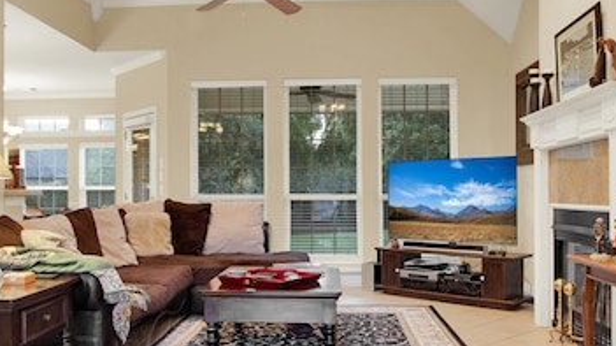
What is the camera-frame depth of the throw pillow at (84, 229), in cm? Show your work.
Edges: (77, 209), (91, 255)
Physical size parallel to the image plane ~ 35.6 cm
Size in the image = sqrt((91 - 77)**2 + (255 - 209)**2) = 48 px
Focal length ~ 560 px
Depth = focal length * physical size / size in the image = 560 * 35.6 / 48 = 415.3 cm
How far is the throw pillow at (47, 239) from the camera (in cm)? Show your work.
Edges: (21, 239), (68, 240)
Physical size parallel to the image plane ~ 24.7 cm
Size in the image = sqrt((68 - 21)**2 + (240 - 239)**2) = 47 px
Depth = focal length * physical size / size in the image = 560 * 24.7 / 47 = 294.3 cm
